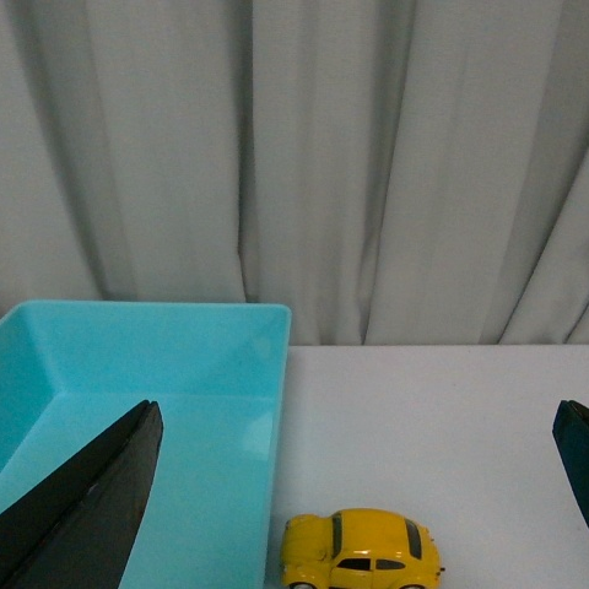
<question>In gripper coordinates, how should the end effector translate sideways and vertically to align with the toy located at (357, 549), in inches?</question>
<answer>To center the toy located at (357, 549) on the tool axis, the gripper moves 0.9 inches right and 8.1 inches down.</answer>
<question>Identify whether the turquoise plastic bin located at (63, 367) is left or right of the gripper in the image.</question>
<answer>For the turquoise plastic bin located at (63, 367), it's left.</answer>
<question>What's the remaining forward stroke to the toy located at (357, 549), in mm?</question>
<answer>About 101 millimetres, forward only.</answer>
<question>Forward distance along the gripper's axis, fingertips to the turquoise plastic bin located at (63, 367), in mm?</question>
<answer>290 millimetres in the pointing direction.</answer>
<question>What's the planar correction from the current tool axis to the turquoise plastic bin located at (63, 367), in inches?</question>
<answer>Aligning the claw with the turquoise plastic bin located at (63, 367) in the gripper frame takes 9.4 inches left and 8.4 inches down.</answer>
